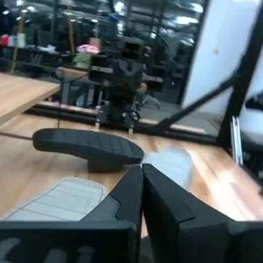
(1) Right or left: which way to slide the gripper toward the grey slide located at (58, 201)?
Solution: Left
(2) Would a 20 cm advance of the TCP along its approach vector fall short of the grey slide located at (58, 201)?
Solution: No
